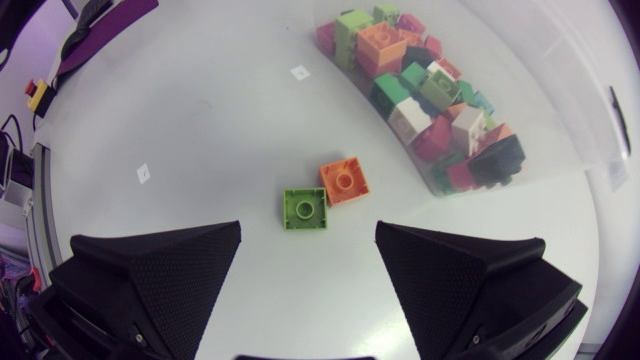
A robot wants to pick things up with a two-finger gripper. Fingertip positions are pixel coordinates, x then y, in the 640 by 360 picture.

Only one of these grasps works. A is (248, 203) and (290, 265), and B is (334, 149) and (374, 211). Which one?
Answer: B

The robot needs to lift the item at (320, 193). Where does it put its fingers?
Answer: [[301, 169], [344, 229]]

